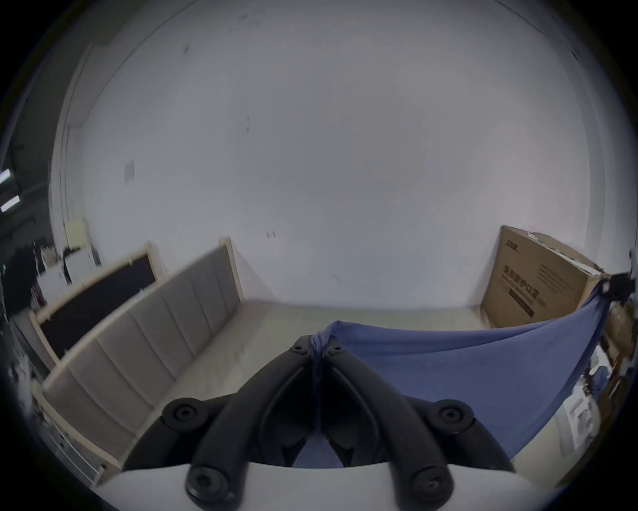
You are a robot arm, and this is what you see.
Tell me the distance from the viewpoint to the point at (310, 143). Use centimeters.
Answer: It's roughly 75.2 centimeters from the lens.
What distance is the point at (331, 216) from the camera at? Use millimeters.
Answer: It's about 861 millimeters away.
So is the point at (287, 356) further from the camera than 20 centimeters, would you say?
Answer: no
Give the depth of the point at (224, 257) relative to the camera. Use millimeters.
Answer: The depth is 933 millimeters.
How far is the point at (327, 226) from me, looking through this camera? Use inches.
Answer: Maybe 34.6 inches.
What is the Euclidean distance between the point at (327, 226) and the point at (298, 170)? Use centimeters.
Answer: roughly 29.3 centimeters
